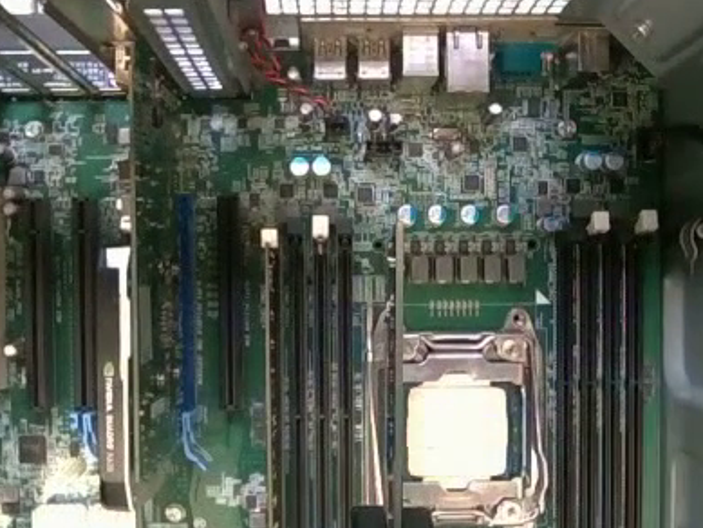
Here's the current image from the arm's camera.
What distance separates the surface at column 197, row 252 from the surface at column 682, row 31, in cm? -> 19.8
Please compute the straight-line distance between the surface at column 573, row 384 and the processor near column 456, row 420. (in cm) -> 5.4
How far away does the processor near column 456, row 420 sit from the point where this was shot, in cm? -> 29.8
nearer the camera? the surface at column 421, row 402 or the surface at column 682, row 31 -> surface at column 682, row 31
